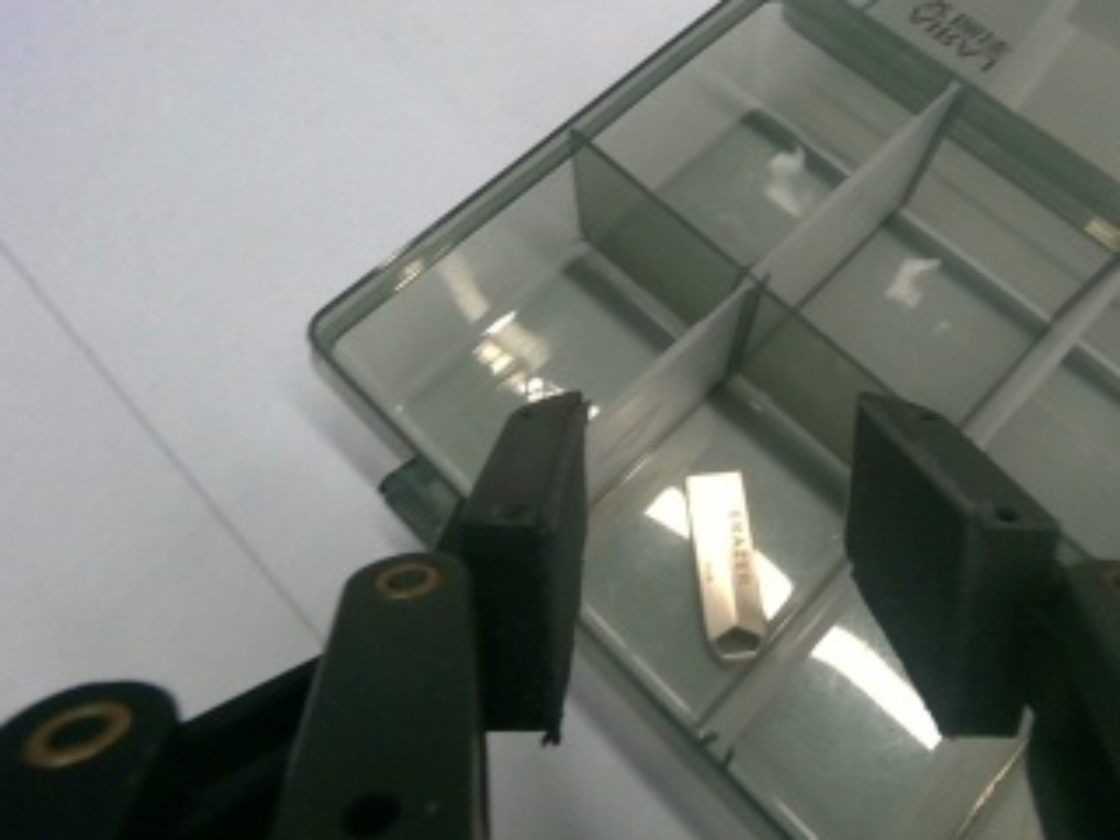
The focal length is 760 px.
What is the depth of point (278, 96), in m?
0.202
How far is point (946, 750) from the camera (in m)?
0.147
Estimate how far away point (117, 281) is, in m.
0.182
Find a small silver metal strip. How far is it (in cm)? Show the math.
Location: (726, 568)
Edge pixels: (713, 475), (740, 659)
Size in pixels = sqrt((740 - 713)^2 + (659 - 475)^2) = 186 px
True size: about 3.7 cm
Distance from the camera = focal length * true size / size in pixels = 760 * 3.7 / 186 = 15.1 cm
